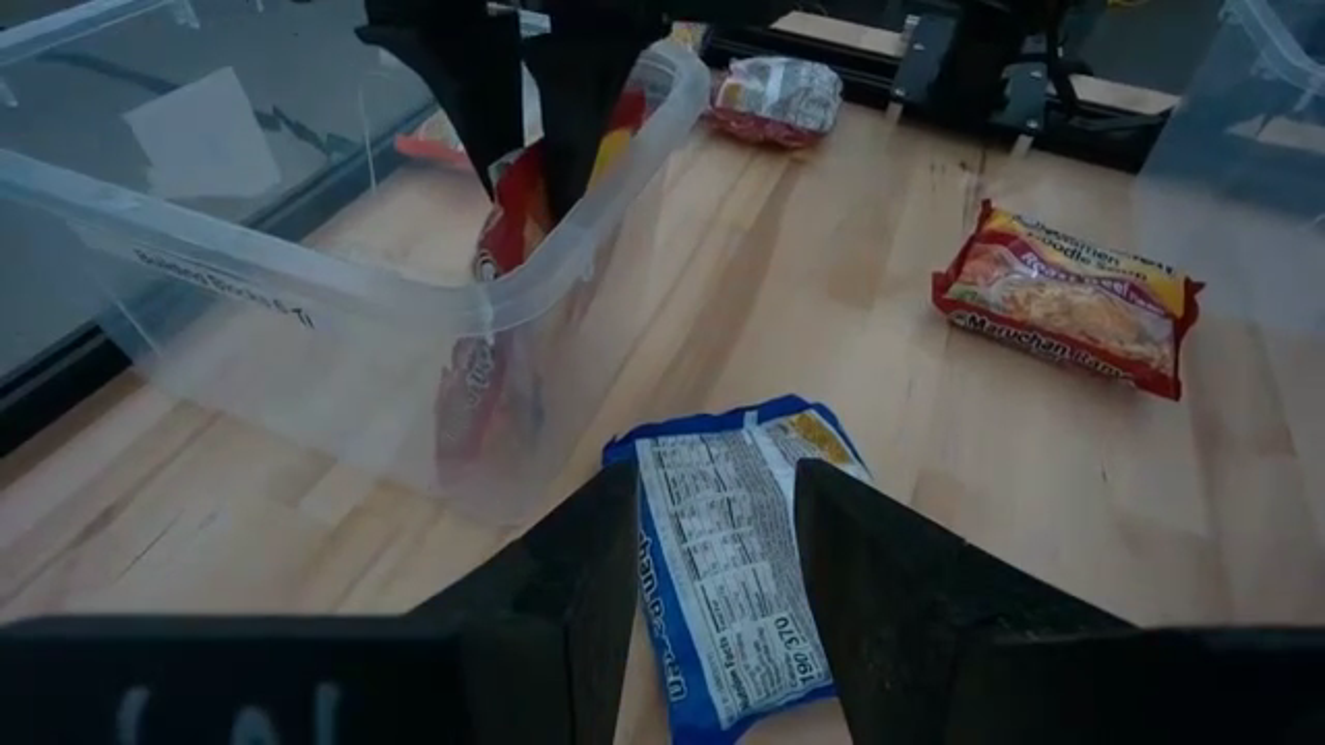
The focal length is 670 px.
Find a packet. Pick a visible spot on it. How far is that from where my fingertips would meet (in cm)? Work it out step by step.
Where the fingertips would meet: at (729, 496), depth ≈ 11.0 cm
Packet: at (742, 665), depth ≈ 24.1 cm
Forward = object depth - fingertip depth = 24.1 - 11.0 = 13.1 cm
Right of the fingertips ≈ 1.7 cm
Down from the fingertips ≈ 8.4 cm
Distance = √(forward² + right² + down²) = √(13.1² + 1.7² + 8.4²) = 15.7 cm
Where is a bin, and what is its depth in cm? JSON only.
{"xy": [203, 121], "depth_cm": 32.6}
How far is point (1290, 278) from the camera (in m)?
0.400
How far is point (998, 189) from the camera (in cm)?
51.2
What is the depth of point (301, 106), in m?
0.374
